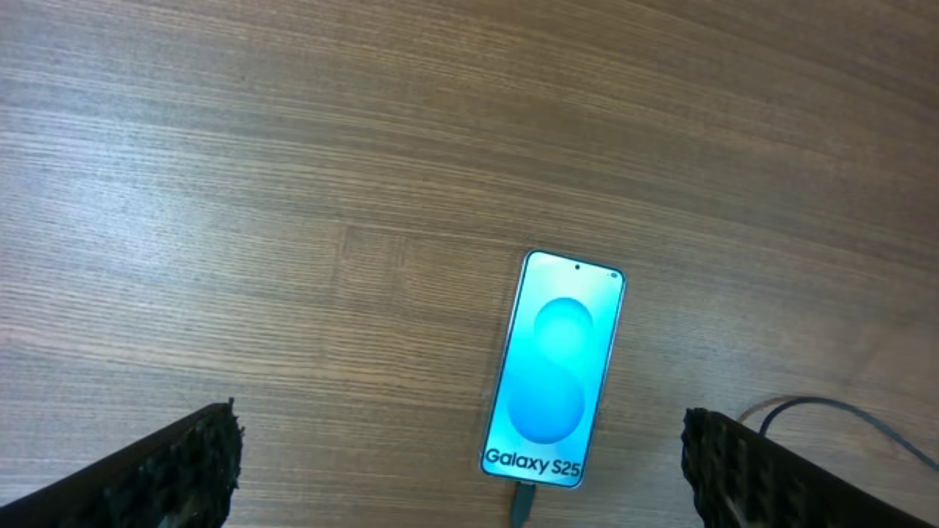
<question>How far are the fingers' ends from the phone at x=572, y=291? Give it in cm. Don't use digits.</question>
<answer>Twenty-three centimetres</answer>
